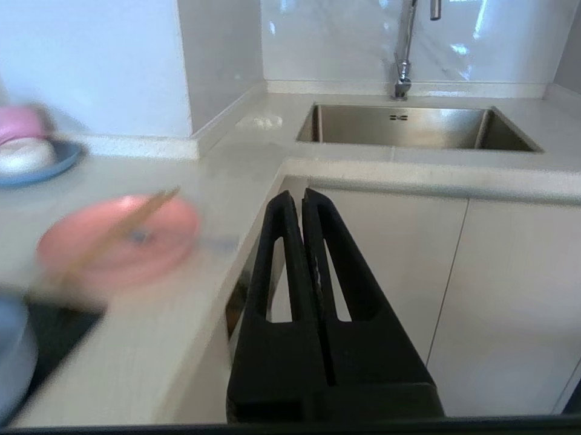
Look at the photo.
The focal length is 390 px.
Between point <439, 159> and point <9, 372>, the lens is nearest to point <9, 372>.
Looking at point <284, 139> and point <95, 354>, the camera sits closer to point <95, 354>.
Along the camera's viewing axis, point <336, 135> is 128 centimetres out.
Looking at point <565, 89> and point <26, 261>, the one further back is point <565, 89>.
